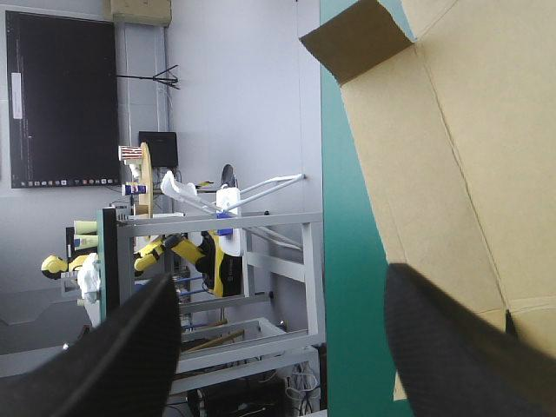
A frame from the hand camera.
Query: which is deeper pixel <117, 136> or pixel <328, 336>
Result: pixel <117, 136>
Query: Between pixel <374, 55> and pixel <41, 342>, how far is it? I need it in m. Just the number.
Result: 6.29
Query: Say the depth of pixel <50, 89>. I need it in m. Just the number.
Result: 5.84
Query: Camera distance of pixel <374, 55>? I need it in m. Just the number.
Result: 0.47
